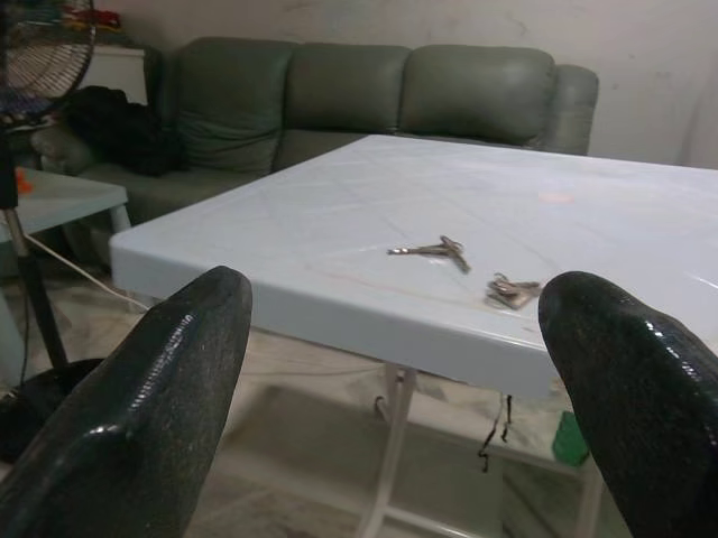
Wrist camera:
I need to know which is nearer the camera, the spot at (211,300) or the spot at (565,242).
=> the spot at (211,300)
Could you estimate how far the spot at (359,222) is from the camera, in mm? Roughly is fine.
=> 484 mm
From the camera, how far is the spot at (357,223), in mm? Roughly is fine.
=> 480 mm
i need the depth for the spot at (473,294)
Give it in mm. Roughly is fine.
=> 348 mm
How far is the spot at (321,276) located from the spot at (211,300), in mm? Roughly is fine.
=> 286 mm
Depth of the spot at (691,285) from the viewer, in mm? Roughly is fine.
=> 384 mm
